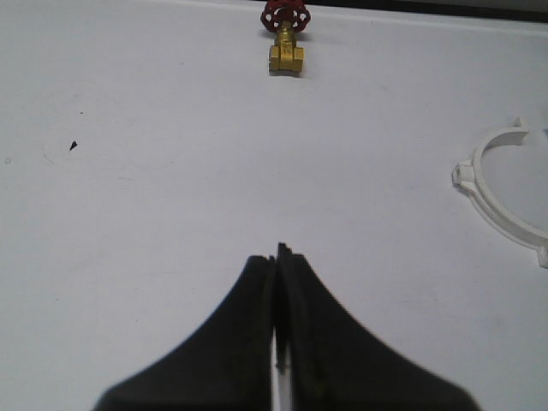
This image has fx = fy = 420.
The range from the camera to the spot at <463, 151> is 40.9 cm.
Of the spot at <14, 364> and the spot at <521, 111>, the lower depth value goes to the spot at <14, 364>.
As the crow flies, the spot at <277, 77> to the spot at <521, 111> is 25.6 cm.
